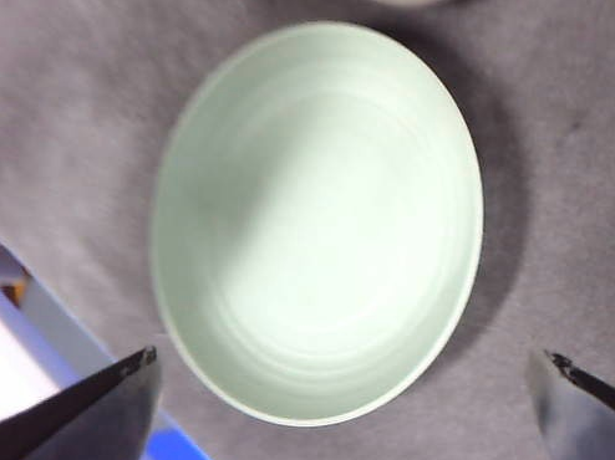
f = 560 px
Prompt: Where does the plate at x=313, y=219 sit, left or right, with respect to the gripper?
A: right
B: left
Response: B

Prompt: From this vantage point, how far off is the plate?
A: 0.295 metres
B: 0.190 metres
C: 0.708 metres
D: 0.457 metres
Response: A

